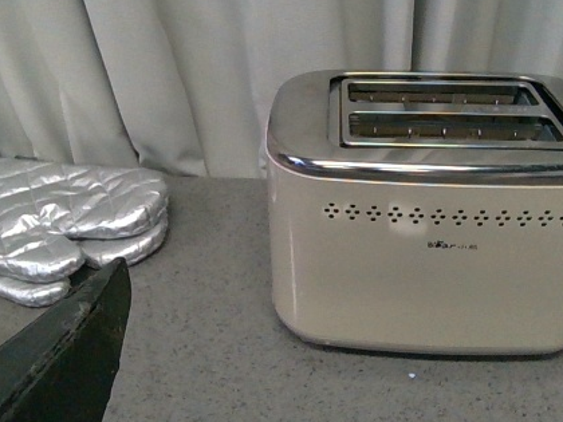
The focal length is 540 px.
Taken left-right from the claw, the toaster is located 78 millimetres to the right.
Along the gripper's pointing direction, the toaster lies ahead of the fingertips by 190 millimetres.
